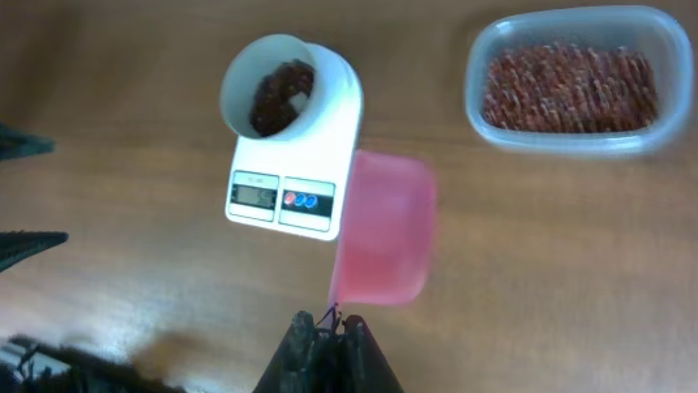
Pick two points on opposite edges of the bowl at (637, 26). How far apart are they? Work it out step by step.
Real size ≈ 12.7 cm
Edges: (579, 8), (579, 156)
Size in pixels = 156 - 8 = 148 px
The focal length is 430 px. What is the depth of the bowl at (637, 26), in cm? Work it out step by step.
Depth = focal length × real size / size in pixels = 430 × 12.7 / 148 = 36.9 cm
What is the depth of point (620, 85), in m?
0.36
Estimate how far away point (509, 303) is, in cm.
39.3
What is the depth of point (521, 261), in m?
0.40
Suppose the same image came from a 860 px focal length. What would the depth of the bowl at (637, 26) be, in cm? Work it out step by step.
Depth = focal length × real size / size in pixels = 860 × 12.7 / 148 = 73.8 cm
